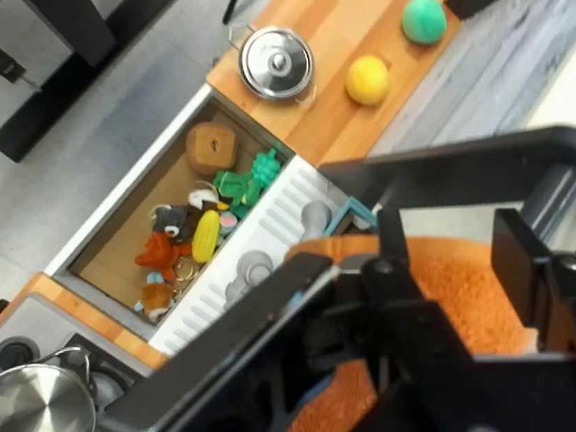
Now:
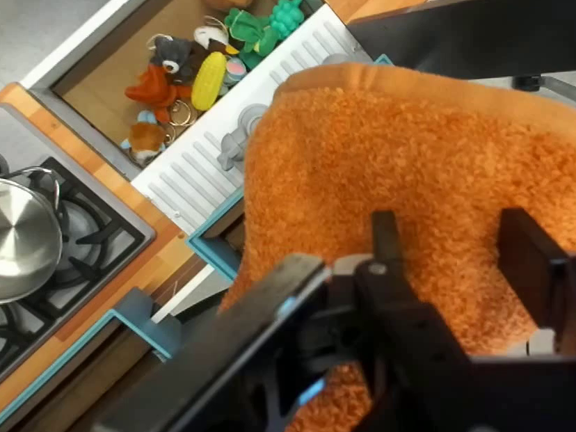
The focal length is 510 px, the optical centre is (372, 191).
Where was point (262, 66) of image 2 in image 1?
[251, 216]
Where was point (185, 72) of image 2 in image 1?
[184, 232]
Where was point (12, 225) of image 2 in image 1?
[46, 404]
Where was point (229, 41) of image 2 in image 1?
[219, 199]
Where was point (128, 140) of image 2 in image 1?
[140, 302]
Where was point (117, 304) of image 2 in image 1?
out of view
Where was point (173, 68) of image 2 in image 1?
[174, 232]
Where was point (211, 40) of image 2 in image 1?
[203, 201]
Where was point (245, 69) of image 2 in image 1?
[237, 220]
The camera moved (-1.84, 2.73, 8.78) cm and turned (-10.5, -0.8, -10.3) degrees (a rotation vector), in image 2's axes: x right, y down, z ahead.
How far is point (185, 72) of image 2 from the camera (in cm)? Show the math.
Same point in image 1: (184, 232)
Lens distortion: small
With the camera's turn undone = (184, 232) rotated by (10.5, 0.8, 10.3) degrees = (195, 105)
Parallax in y = 105 - 72 = 33 px
Pixels from centre = 105 - 191 = -86 px
Depth = (focal length * move down - pixels from centre * move ahead) / parallax = (510 * 2.73 - (-86) * 8.78) / 33 = (1392.3 - (-755.08)) / 33 = 2147.38 / 33 = 65.1 cm
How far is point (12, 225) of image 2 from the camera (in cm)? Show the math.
Same point in image 1: (46, 404)
Lens distortion: small
With the camera's turn undone = (46, 404) rotated by (10.5, 0.8, 10.3) degrees = (48, 244)
Parallax in x = 48 - 12 = 36 px
Pixels from centre = 48 - 372 = -324 px
Depth = (focal length * move right - pixels from centre * move ahead) / parallax = (510 * (-1.84) - (-324) * 8.78) / 36 = (-938.4 - (-2844.72)) / 36 = 1906.32 / 36 = 53.0 cm
